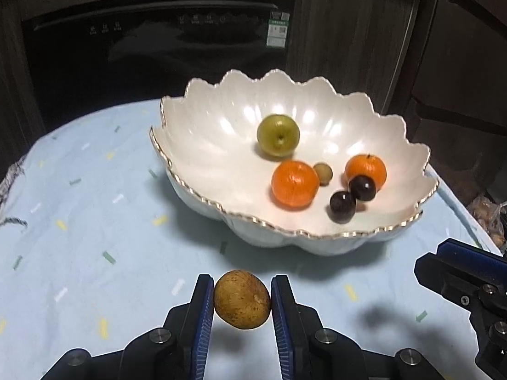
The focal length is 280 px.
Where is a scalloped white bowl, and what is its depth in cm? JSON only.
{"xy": [218, 173], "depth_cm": 29.0}
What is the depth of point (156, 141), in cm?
21.8
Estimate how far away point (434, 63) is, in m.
0.498
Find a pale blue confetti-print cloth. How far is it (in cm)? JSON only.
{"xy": [111, 250], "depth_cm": 22.0}
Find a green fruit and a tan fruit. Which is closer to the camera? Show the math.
Green fruit: pixel (277, 134), depth ≈ 29.1 cm
Tan fruit: pixel (241, 296), depth ≈ 11.4 cm
Compare the depths: 11.4 < 29.1
Closer: tan fruit
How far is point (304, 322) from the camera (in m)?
0.085
